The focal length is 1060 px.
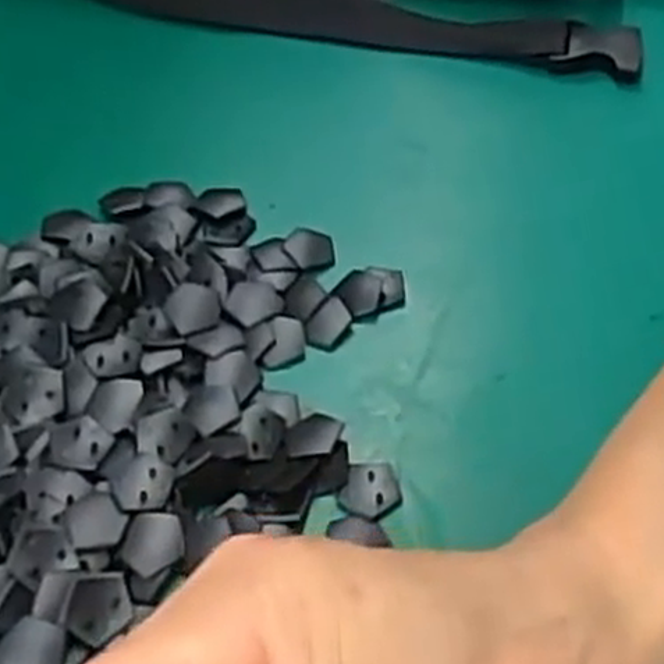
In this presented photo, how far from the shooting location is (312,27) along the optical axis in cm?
46.3

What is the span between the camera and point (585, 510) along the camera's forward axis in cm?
23.0

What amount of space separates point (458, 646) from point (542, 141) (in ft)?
0.912

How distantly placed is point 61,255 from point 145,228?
30mm

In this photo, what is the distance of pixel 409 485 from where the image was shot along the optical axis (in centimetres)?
33.3

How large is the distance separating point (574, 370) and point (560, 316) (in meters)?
0.024

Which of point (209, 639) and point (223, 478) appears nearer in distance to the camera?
point (209, 639)

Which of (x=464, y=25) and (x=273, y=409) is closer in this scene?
(x=273, y=409)

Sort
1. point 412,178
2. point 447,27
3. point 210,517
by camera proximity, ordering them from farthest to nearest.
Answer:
point 447,27 → point 412,178 → point 210,517

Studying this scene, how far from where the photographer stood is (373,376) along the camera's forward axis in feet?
1.177

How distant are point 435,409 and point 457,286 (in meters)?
0.053

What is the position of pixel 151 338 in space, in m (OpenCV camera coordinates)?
(-0.060, 0.002, 0.364)

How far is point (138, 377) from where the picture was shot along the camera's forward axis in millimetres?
353

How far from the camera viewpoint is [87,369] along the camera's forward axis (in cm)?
35.4

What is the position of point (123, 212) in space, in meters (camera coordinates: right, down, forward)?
(-0.077, -0.045, 0.401)

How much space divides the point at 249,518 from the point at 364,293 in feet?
0.304

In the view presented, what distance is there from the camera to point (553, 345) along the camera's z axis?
0.364 meters

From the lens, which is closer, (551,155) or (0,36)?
(551,155)

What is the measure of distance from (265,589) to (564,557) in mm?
64

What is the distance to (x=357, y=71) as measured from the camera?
0.452 m

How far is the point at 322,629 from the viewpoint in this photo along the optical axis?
18.2 centimetres

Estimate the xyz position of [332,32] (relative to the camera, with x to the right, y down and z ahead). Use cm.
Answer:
(0.0, -13.2, 46.0)

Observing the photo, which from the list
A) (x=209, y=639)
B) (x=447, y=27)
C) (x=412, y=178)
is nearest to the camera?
(x=209, y=639)
